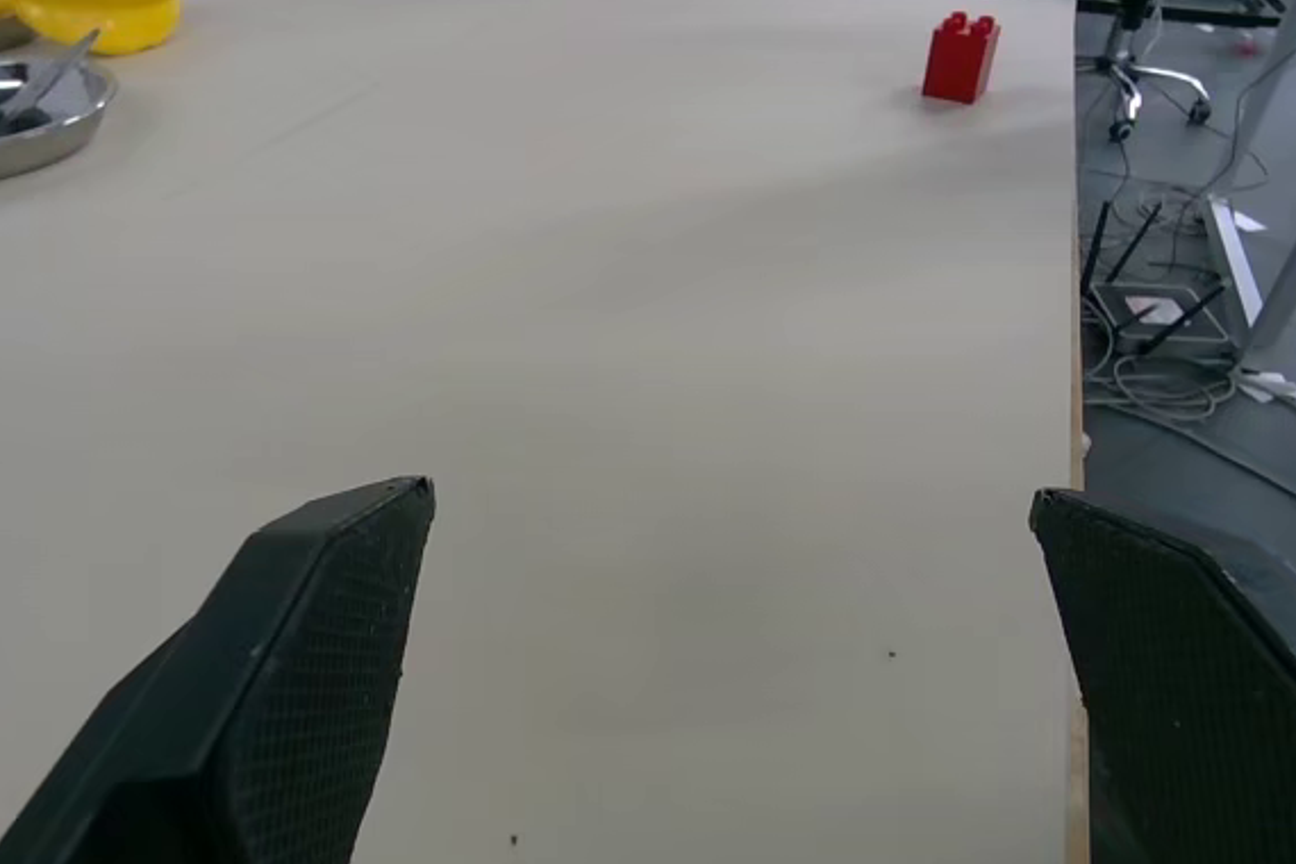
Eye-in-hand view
depth of the far-off red cube at x=962, y=57
[cm] 51.1
Tell me if the far-off red cube at x=962, y=57 would slide into a 5.6 cm opening without touching the sides. Answer yes or no. Yes.
